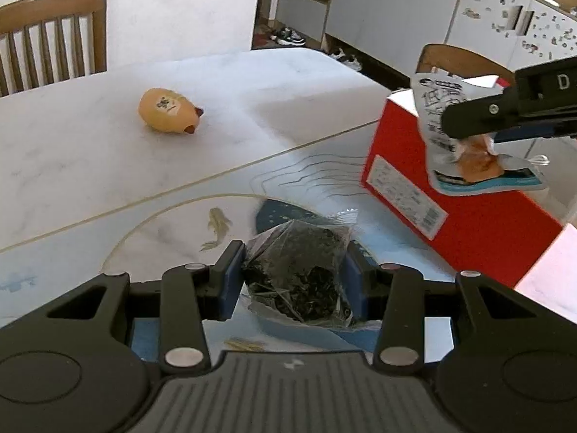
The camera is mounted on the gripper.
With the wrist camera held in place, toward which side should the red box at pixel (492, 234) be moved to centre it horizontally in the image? left
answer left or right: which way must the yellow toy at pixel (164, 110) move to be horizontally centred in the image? right
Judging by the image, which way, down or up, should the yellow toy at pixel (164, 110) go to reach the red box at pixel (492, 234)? down
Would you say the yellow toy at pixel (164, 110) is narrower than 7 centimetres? Yep.
